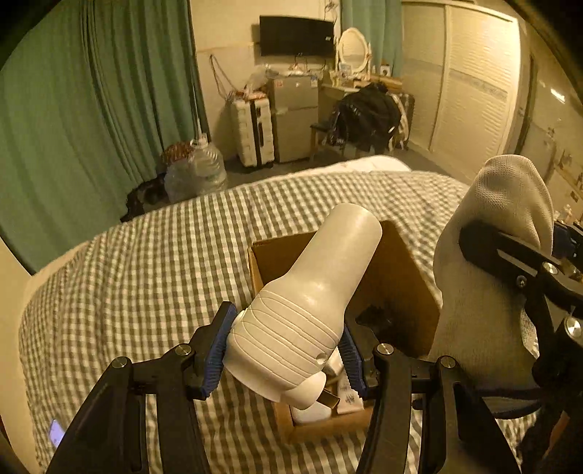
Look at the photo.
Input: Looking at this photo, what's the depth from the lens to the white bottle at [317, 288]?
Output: 0.083 m
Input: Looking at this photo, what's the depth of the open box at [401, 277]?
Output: 0.249 m
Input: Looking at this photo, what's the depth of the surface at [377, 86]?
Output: 1.044 m
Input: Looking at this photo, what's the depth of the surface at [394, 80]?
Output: 1.519 m
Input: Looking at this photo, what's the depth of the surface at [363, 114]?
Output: 1.042 m
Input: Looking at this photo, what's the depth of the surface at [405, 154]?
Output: 2.077 m
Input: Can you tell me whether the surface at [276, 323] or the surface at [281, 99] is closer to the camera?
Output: The surface at [276, 323]
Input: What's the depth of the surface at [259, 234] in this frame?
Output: 0.396 m
